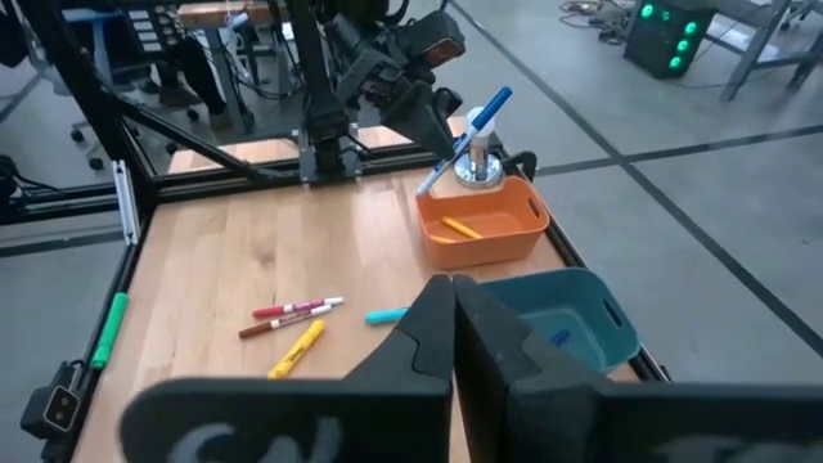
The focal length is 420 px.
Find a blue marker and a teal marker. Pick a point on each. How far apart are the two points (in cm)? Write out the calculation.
Blue marker: pixel (378, 317), depth ≈ 60.3 cm
Teal marker: pixel (104, 347), depth ≈ 57.0 cm
Offset across the image ≈ 38.1 cm
Depth offset = 60.3 − 57.0 = 3.3 cm
Distance = √(offset across the image² + depth offset²) = √(38.1² + 3.3²) = 38.2 cm
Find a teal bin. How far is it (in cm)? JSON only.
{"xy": [561, 300], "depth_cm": 60.9}
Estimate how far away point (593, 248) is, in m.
1.828
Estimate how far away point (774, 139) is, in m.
2.456
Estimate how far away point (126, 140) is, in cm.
71.6
